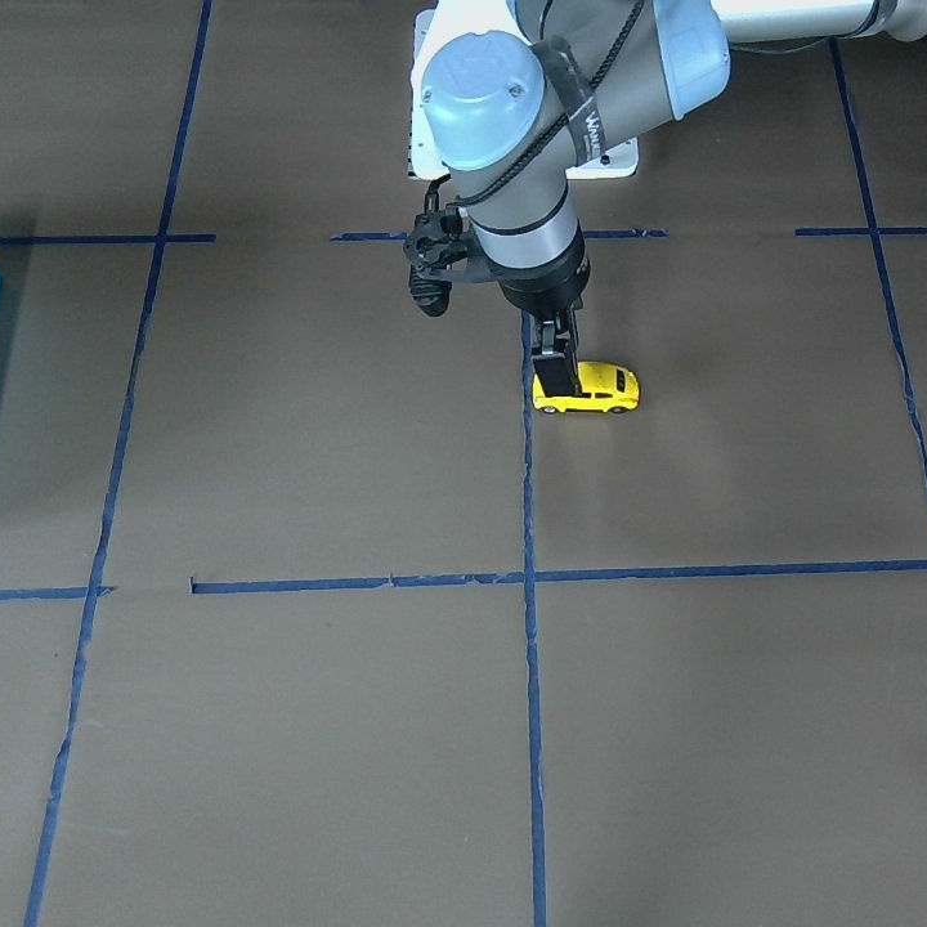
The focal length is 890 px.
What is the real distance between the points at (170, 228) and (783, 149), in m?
0.706
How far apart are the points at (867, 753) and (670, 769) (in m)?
0.175
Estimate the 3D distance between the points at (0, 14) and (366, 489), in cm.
80.3
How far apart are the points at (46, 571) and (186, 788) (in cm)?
24.5
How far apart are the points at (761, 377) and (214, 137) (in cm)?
68.4
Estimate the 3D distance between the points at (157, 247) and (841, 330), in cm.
74.8
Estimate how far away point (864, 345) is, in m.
0.960
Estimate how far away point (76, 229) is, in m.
0.970
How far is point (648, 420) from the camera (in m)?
0.910
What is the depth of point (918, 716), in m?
0.795
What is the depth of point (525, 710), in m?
0.783
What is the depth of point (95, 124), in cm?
102.7
